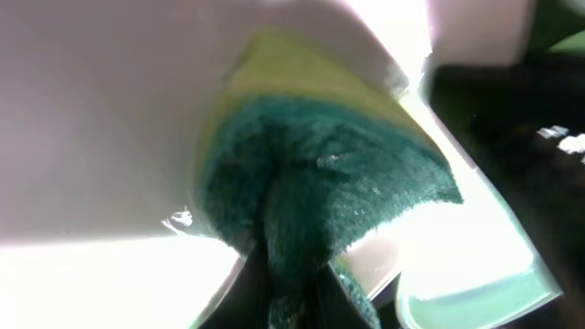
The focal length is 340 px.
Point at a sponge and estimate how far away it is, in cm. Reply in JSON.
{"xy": [318, 162], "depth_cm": 8.3}
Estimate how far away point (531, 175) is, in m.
0.078
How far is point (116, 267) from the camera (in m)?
0.089
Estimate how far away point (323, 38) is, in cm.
8.1
